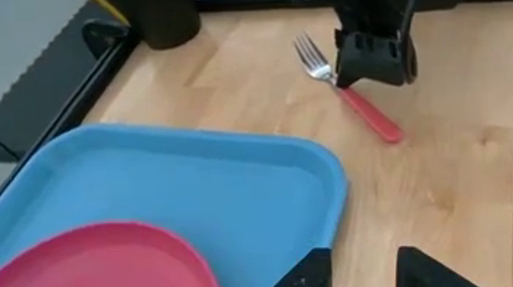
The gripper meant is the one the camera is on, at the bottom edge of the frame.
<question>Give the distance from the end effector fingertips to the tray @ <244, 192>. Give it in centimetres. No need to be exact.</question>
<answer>35 centimetres</answer>
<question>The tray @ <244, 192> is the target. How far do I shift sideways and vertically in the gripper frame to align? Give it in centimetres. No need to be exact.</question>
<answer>left by 8 centimetres, down by 10 centimetres</answer>
